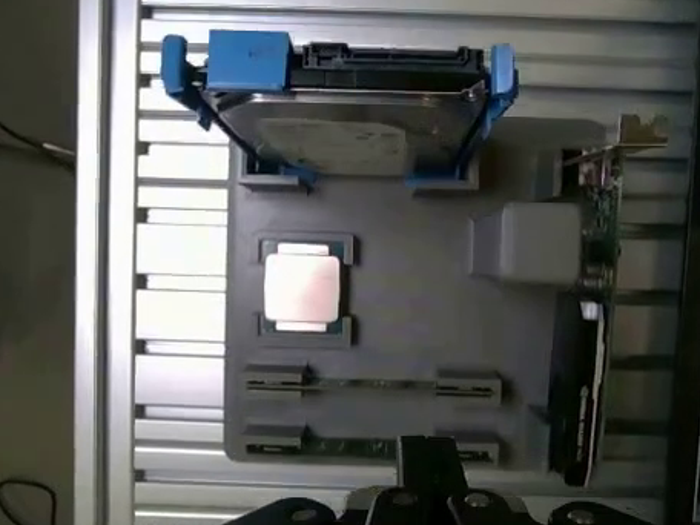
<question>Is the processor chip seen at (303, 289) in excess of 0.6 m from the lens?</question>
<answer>No.</answer>
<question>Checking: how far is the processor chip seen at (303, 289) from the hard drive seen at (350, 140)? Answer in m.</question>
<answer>0.109 m.</answer>
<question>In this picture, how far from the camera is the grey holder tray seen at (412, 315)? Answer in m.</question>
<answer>0.351 m.</answer>
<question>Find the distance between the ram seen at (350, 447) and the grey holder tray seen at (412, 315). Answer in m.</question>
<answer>0.086 m.</answer>
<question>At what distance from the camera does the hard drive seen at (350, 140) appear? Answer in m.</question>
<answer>0.259 m.</answer>
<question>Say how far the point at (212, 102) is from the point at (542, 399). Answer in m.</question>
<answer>0.246 m.</answer>
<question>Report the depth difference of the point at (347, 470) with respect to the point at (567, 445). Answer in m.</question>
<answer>0.077 m.</answer>
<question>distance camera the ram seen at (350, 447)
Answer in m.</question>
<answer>0.354 m.</answer>
